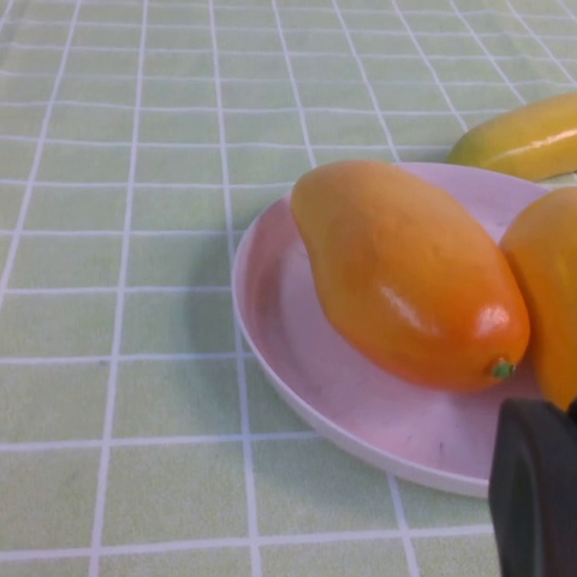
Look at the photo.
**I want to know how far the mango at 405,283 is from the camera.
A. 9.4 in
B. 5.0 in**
A

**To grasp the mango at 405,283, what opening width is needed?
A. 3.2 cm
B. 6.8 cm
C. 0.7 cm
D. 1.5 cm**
B

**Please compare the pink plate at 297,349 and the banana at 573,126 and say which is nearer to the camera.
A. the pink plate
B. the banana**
A

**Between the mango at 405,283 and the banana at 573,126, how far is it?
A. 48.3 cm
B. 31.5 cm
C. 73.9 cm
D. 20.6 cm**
D

